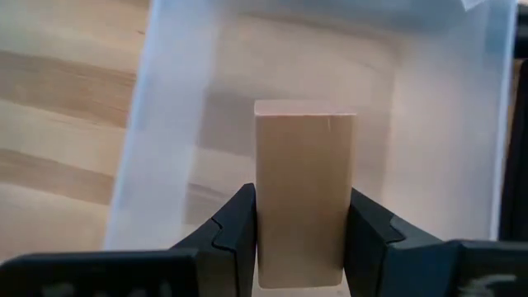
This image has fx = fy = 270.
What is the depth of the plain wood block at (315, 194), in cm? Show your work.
True span ≈ 2.9 cm
Endpoints: (256, 194), (349, 194)
Apparent span = 349 − 256 = 93 px
Distance = focal length × true span / apparent span = 270 × 2.9 / 93 = 8.4 cm
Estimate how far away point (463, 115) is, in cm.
16.3
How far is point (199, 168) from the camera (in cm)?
15.3
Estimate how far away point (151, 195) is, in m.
0.151
